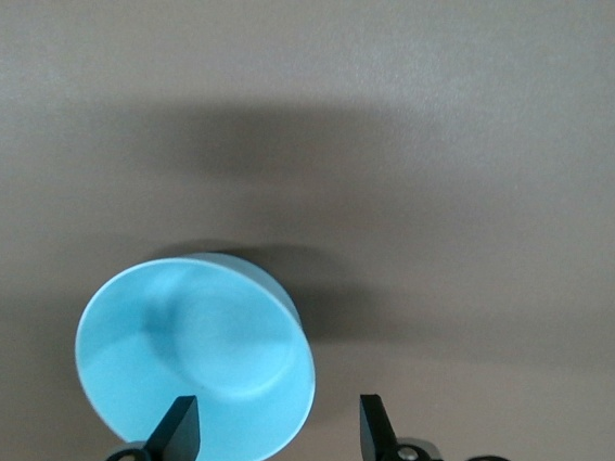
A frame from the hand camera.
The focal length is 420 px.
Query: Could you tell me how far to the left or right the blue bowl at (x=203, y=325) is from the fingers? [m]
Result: 0.050 meters left
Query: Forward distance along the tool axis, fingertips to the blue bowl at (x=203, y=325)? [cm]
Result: 8.9 centimeters
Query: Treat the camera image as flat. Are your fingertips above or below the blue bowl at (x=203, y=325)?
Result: below
